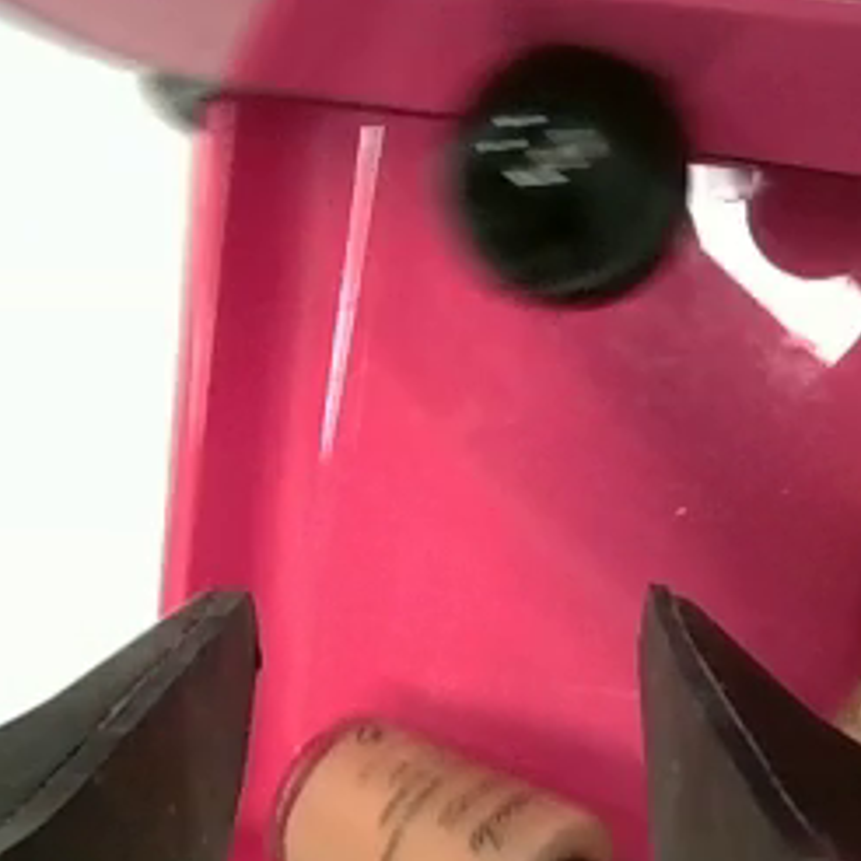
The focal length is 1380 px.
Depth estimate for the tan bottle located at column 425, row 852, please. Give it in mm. 226 millimeters
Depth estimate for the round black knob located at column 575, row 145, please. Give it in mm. 147 millimeters
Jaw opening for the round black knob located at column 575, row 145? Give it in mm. 25 millimeters
